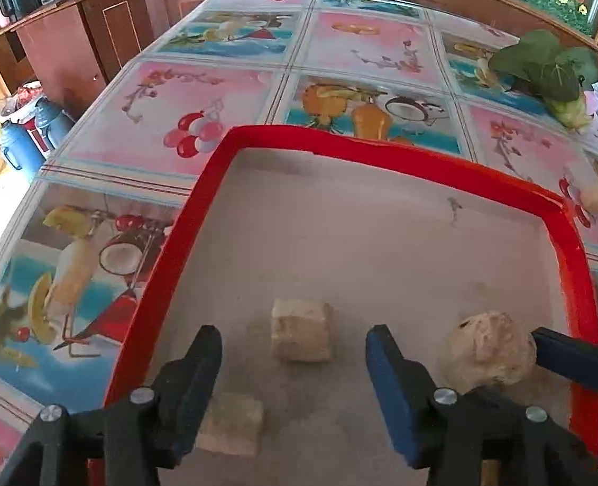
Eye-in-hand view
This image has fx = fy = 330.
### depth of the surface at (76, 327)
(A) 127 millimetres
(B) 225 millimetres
A

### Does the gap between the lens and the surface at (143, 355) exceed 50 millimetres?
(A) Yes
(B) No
A

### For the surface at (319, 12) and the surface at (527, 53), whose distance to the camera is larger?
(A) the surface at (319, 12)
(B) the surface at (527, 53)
A

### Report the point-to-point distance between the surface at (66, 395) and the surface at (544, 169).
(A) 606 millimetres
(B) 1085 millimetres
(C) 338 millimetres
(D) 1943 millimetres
C

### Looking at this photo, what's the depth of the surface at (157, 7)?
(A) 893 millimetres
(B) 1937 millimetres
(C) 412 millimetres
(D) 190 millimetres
A

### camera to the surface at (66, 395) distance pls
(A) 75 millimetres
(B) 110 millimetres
B

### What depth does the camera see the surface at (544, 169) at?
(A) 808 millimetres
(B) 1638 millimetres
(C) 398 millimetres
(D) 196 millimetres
D

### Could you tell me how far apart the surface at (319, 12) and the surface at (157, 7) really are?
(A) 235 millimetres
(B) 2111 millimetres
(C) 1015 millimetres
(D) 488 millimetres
C

